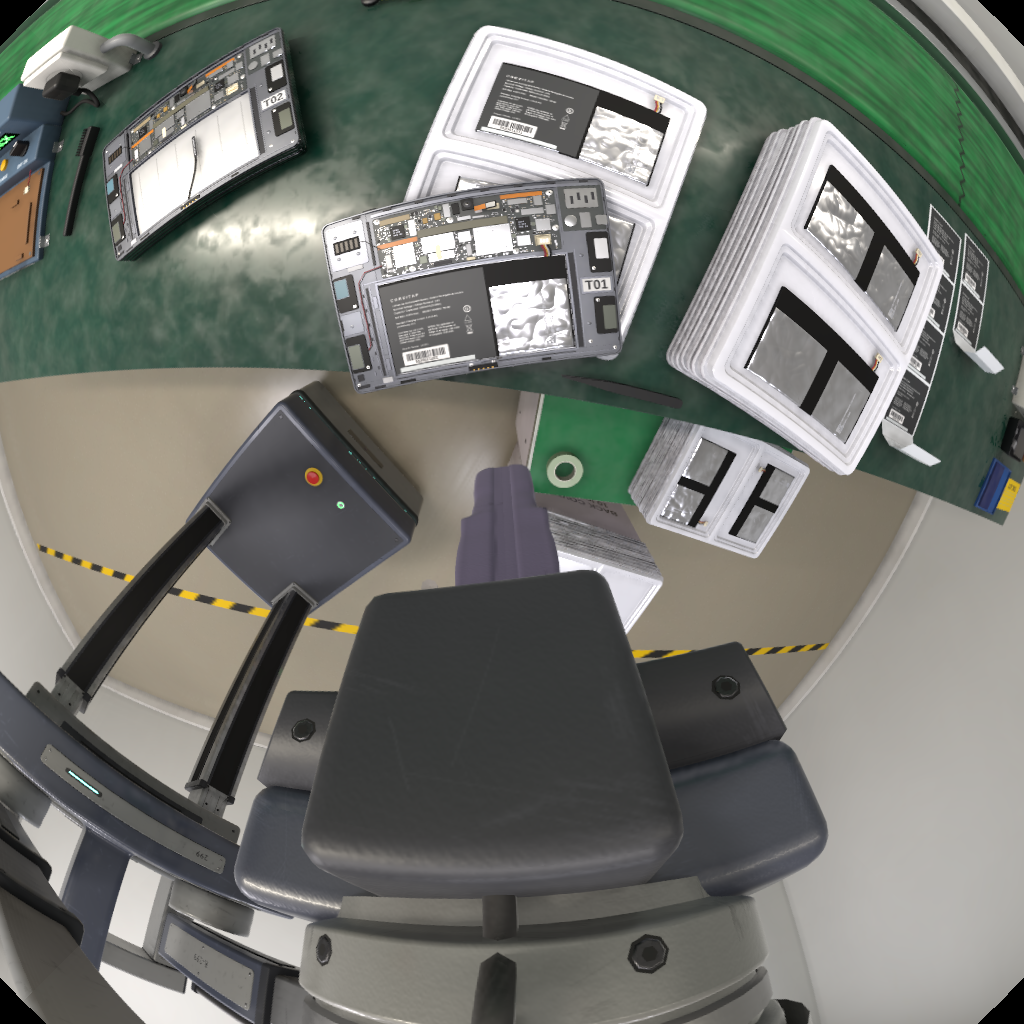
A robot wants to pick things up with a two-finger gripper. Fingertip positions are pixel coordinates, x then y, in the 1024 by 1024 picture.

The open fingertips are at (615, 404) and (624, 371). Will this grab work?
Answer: Yes

